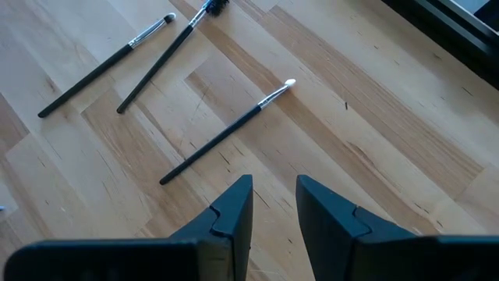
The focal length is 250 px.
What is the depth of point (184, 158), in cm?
21.6
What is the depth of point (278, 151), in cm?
21.3
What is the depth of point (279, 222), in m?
0.202
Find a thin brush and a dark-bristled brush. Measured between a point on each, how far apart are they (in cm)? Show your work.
Thin brush: pixel (262, 104), depth ≈ 22.0 cm
Dark-bristled brush: pixel (167, 19), depth ≈ 24.1 cm
Gap in the image plane ≈ 12.4 cm
Depth gap = 24.1 - 22.0 = 2.1 cm
Straight-line distance = √(gap in the image plane² + depth gap²) = √(12.4² + 2.1²) = 12.6 cm
